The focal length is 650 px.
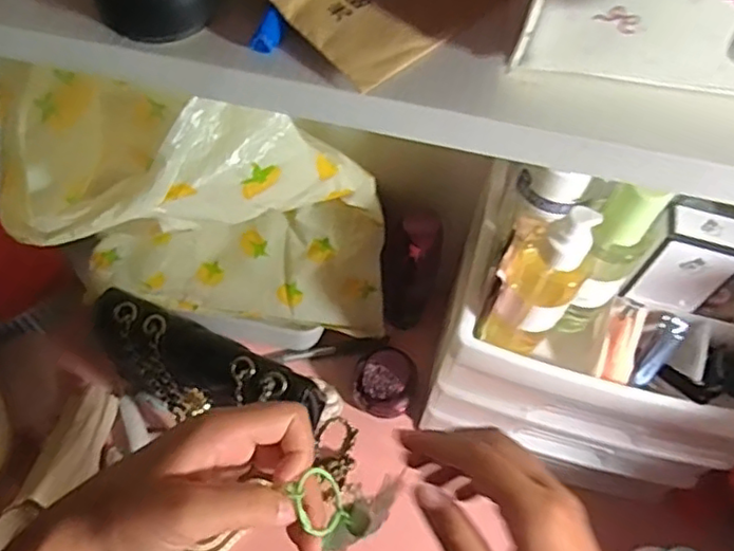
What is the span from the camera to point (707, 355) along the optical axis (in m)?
0.46

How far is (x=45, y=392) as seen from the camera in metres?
0.63

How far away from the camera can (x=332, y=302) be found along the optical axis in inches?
24.25

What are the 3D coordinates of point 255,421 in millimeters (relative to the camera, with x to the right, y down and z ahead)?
(-54, 69, 310)

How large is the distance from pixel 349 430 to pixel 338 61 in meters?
0.49

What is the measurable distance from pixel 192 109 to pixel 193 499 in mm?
185

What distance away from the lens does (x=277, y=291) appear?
2.035 ft

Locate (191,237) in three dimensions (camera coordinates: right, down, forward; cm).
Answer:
(-16.8, -3.7, 60.7)

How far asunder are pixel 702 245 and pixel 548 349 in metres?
0.13

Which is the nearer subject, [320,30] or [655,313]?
[320,30]

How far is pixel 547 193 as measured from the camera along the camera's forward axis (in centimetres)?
41.4

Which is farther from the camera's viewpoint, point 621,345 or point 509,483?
point 621,345

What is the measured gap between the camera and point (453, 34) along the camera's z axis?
0.24 meters

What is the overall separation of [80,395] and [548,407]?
441mm

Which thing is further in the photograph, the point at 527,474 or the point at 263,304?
the point at 263,304

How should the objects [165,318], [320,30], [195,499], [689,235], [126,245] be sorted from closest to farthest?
[320,30]
[195,499]
[689,235]
[165,318]
[126,245]

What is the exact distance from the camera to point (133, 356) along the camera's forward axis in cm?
55.0

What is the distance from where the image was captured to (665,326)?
46.8 centimetres

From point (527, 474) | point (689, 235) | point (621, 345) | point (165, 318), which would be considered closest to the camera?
point (527, 474)

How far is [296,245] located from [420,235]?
4.42 inches

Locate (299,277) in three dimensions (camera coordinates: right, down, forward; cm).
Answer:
(-6.5, 0.1, 60.4)

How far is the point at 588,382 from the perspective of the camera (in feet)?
1.55

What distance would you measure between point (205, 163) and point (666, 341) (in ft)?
1.09
